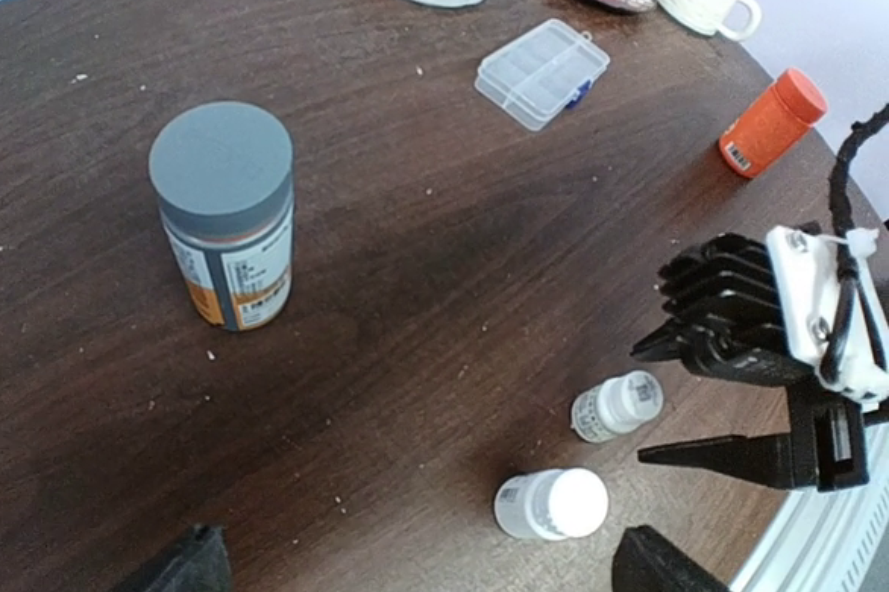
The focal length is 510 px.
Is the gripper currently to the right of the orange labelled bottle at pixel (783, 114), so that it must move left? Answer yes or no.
No

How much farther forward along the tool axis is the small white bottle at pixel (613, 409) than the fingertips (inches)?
Approx. 5.0 in

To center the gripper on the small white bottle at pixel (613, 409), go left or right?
Right

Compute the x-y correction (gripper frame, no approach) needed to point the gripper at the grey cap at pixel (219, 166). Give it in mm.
Left 69 mm, then up 61 mm

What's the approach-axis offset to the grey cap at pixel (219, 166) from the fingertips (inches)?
Approx. 4.0 in

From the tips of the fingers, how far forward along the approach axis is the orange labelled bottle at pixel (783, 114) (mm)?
Approx. 310 mm

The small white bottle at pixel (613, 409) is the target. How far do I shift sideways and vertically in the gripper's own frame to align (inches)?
Right 3.7 in, then down 2.3 in

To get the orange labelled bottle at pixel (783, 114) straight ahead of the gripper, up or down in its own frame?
Up

